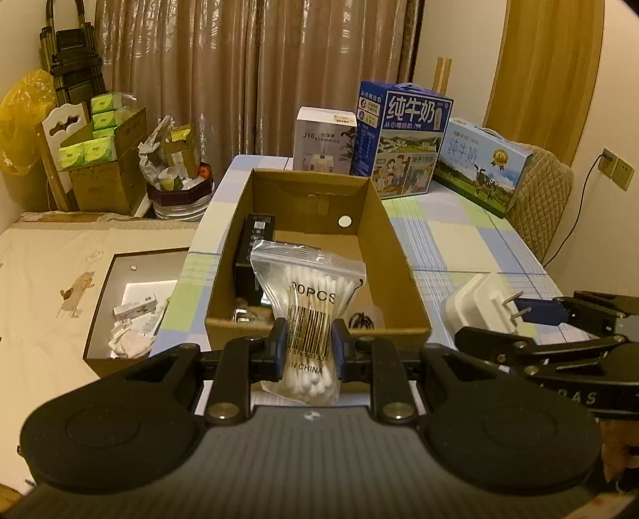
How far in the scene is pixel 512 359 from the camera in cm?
12.0

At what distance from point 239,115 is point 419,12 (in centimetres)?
117.0

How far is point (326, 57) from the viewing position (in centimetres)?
137.0

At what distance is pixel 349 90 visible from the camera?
4.724 ft

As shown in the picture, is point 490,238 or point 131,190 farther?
point 131,190

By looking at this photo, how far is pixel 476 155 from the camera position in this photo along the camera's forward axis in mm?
716

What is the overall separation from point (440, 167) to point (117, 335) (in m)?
1.008

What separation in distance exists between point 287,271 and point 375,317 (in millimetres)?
298

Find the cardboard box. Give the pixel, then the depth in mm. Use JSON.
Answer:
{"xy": [391, 256], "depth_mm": 385}

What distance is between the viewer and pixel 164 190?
109.5 cm

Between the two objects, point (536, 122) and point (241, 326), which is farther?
point (536, 122)

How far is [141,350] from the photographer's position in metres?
0.565

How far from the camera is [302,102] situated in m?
1.489

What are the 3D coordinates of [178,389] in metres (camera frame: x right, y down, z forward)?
(-0.035, 0.036, 0.067)

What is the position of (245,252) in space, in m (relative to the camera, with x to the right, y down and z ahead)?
(-0.089, -0.001, 0.393)

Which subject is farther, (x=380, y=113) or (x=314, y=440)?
(x=380, y=113)

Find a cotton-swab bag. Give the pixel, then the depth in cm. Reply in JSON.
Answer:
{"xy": [310, 304], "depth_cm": 14.8}

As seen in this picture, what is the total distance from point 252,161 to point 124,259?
46.0 centimetres

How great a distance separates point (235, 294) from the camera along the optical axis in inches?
15.30
